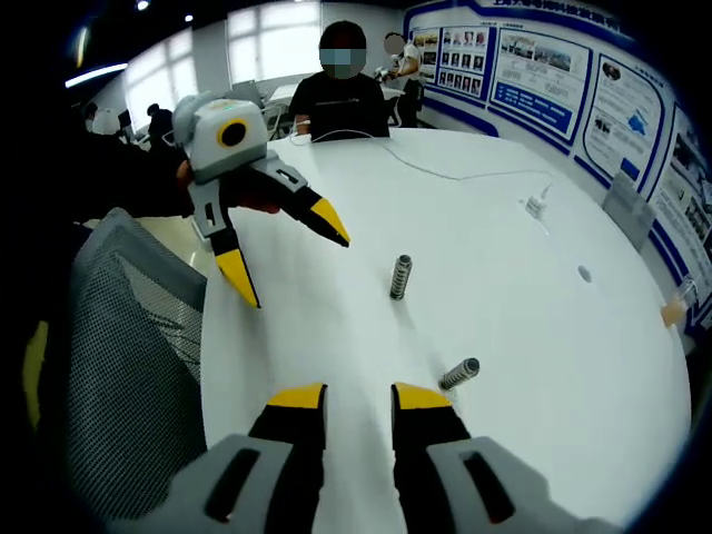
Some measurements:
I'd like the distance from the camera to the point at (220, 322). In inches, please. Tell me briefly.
About 8.9 inches.
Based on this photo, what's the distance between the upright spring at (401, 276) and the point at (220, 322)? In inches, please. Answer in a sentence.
I'd say 7.9 inches.
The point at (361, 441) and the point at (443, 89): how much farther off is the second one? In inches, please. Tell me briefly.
91.6 inches farther.
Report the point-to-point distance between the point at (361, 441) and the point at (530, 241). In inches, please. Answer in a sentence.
I'd say 15.2 inches.
